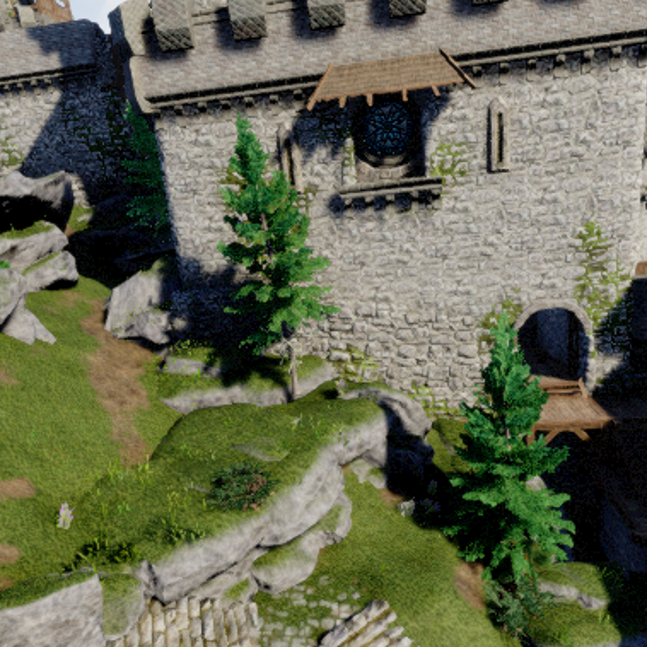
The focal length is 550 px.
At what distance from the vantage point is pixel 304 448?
1801cm

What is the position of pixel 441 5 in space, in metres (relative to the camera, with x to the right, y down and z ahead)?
(4.34, -11.81, 20.90)

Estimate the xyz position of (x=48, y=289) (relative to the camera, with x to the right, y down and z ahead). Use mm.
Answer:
(-13696, -1675, 26728)

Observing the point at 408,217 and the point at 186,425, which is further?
the point at 408,217

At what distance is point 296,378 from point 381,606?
9269mm

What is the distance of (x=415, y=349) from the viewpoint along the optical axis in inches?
961

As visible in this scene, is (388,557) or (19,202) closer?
(388,557)

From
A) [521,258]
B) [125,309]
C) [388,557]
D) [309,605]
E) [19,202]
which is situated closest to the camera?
[309,605]

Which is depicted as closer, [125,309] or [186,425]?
[186,425]

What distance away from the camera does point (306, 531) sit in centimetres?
1708

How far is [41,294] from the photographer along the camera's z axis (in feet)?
85.4

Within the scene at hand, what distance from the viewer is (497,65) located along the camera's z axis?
70.9ft

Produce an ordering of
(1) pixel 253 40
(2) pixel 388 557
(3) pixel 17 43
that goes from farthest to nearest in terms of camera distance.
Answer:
1. (3) pixel 17 43
2. (1) pixel 253 40
3. (2) pixel 388 557

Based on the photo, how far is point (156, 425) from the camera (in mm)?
20460

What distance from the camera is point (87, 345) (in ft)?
74.8

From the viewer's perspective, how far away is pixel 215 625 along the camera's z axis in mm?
14192

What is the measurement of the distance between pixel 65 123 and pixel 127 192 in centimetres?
588

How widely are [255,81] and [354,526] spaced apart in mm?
17283

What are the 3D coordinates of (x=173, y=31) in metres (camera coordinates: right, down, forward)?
(-5.88, -11.32, 21.38)

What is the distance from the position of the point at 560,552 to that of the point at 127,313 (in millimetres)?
19779

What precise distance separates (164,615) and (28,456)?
20.8 feet

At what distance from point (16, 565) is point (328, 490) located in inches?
348

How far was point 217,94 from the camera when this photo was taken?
22.5 metres
